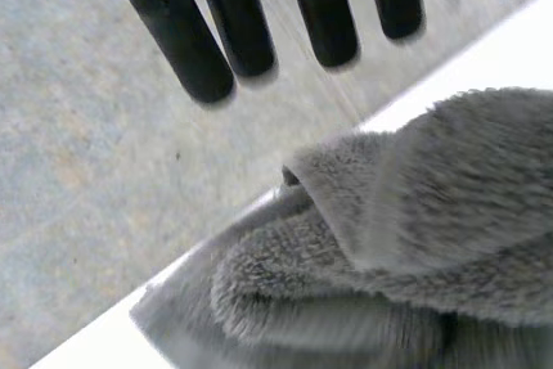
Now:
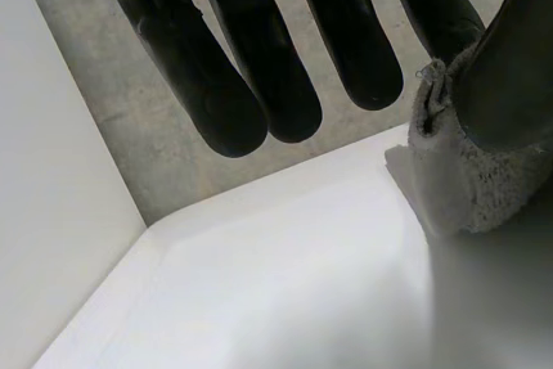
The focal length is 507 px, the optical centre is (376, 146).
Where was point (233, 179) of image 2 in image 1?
[44, 344]
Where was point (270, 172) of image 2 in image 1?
[88, 322]
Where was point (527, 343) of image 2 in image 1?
out of view
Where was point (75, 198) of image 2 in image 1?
out of view
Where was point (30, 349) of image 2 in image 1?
out of view
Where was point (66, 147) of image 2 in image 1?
out of view
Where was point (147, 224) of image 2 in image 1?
out of view
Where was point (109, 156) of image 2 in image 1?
out of view
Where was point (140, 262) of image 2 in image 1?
out of view
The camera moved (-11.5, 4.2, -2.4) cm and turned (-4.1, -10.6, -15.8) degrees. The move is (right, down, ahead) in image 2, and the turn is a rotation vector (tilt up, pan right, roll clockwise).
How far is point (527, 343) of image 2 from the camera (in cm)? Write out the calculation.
In image 1: out of view, so can't triangulate
Depth ≈ 19.7 cm
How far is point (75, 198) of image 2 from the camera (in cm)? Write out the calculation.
In image 1: out of view, so can't triangulate
Depth ≈ 49.5 cm
